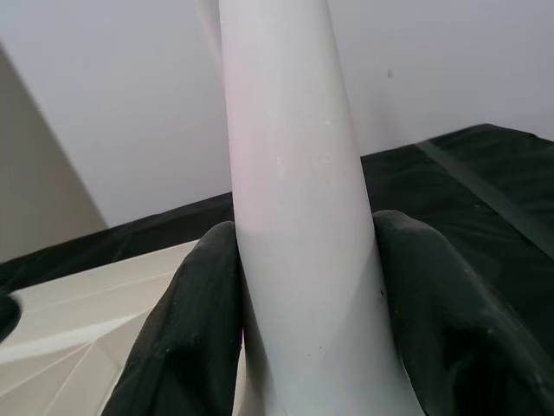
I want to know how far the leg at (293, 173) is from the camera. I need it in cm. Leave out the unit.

7.3

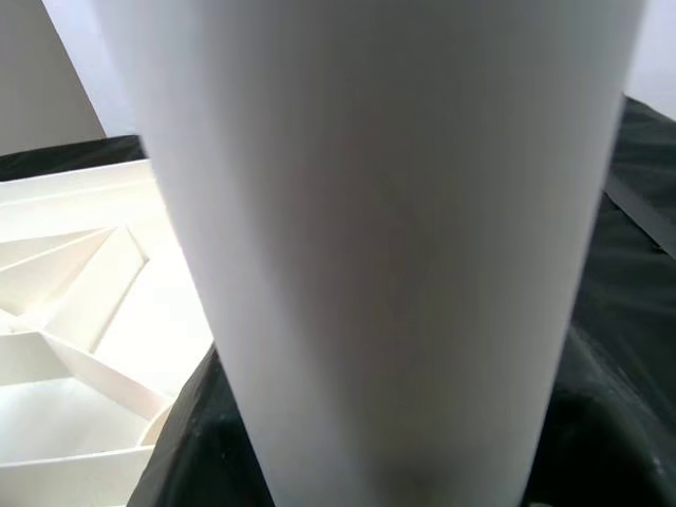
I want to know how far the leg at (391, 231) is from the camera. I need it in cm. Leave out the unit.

4.7

